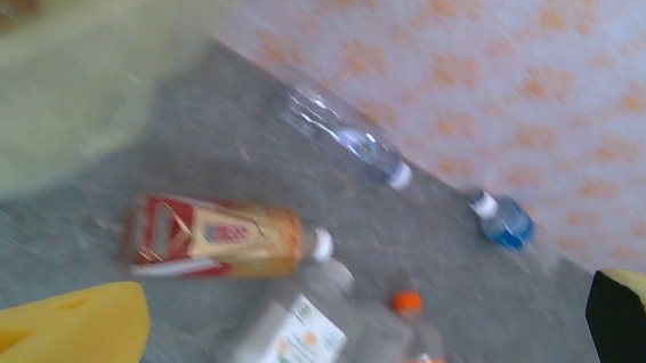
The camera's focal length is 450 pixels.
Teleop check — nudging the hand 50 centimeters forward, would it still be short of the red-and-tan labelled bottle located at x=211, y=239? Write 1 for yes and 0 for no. 0
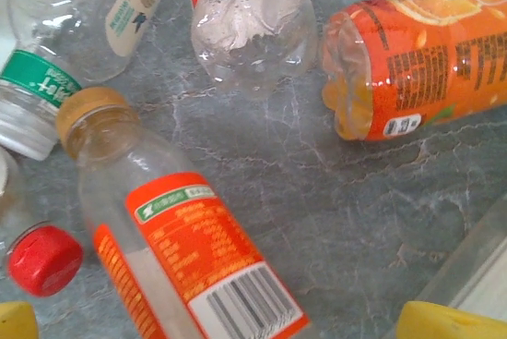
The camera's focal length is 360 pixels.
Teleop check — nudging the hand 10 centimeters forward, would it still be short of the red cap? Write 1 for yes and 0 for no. 0
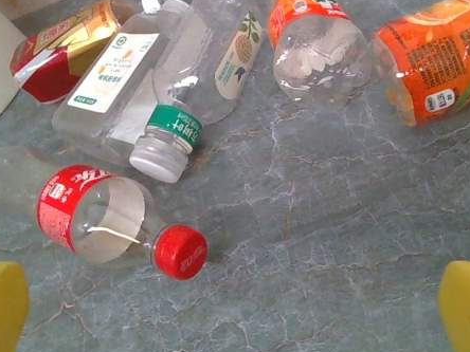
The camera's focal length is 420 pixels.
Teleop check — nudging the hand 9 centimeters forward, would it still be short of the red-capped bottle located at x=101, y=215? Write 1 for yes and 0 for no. 1
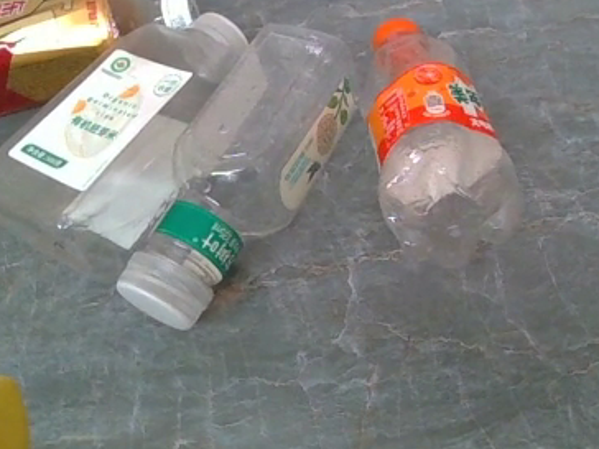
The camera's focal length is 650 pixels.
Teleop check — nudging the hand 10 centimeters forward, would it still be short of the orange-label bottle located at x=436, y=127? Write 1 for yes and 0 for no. 1
